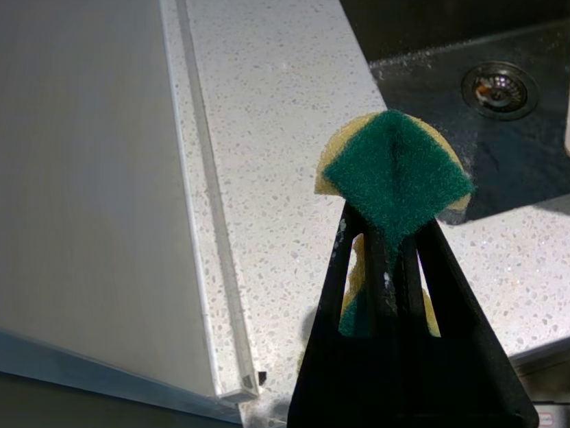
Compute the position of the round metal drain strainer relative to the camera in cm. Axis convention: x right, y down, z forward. (24.1, -20.3, 69.8)
